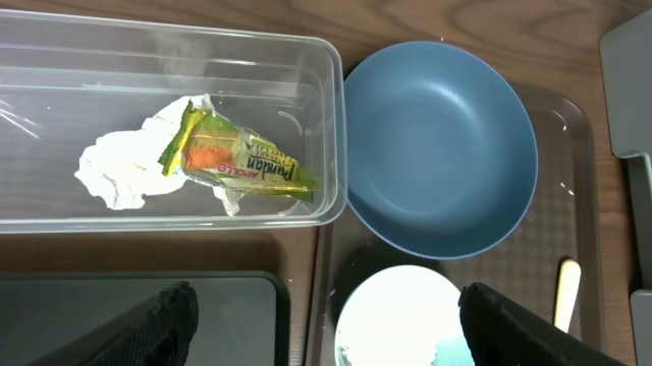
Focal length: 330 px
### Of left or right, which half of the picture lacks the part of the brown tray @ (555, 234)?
left

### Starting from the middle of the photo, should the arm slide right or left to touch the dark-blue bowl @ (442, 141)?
right

